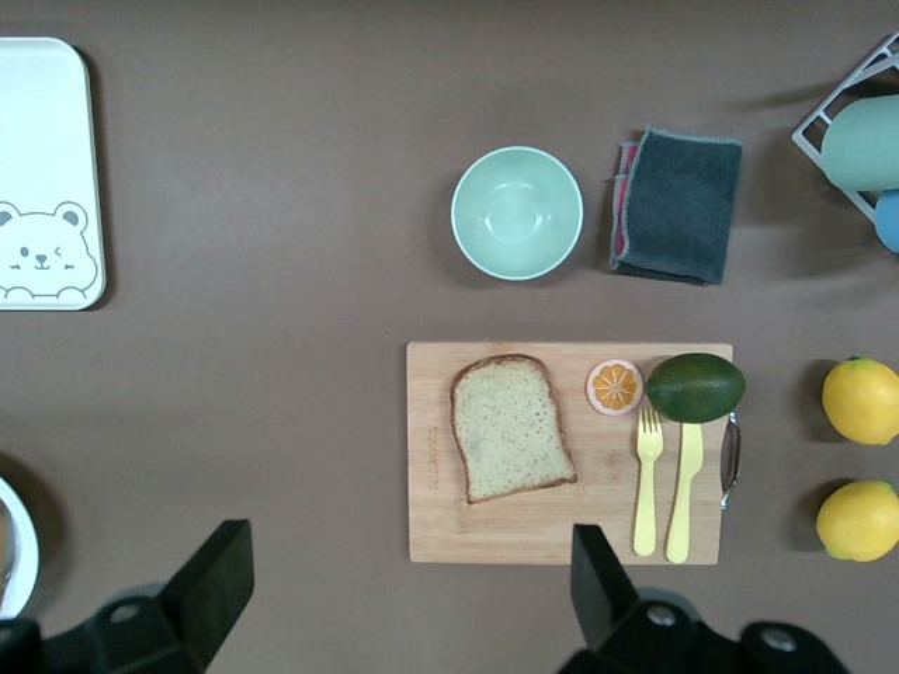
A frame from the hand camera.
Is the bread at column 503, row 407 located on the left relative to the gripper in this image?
nope

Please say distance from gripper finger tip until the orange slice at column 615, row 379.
The orange slice at column 615, row 379 sits 425 millimetres from the gripper's fingertips.

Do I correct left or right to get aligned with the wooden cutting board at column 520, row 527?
Relative to the end effector, the wooden cutting board at column 520, row 527 falls on the right.

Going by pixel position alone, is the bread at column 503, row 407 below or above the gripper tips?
The bread at column 503, row 407 appears above the gripper tips in the shot.

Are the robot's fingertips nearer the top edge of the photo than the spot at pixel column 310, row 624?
Yep.

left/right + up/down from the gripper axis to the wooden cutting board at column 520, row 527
To center the wooden cutting board at column 520, row 527 on the tool axis, the gripper moves 86 millimetres right and 188 millimetres down.

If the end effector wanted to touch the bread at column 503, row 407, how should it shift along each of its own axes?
The hand-frame displacement from the fingertips to the bread at column 503, row 407 is 67 millimetres right, 57 millimetres down and 393 millimetres forward.

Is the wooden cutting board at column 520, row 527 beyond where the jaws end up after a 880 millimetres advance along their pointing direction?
nope

